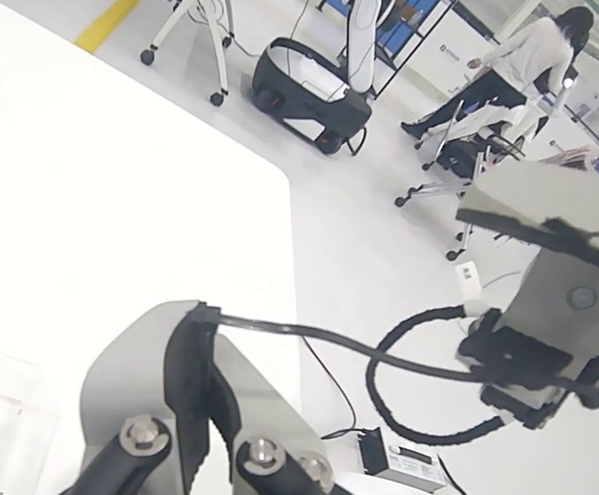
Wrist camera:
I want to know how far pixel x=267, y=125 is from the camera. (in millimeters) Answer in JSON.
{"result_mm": 2640}

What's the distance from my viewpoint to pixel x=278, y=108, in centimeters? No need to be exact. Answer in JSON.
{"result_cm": 266}

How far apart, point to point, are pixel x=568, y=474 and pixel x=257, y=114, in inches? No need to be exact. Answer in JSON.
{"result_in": 93}

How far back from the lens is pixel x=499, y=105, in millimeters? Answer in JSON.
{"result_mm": 3810}

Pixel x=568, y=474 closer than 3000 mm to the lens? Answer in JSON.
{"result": true}

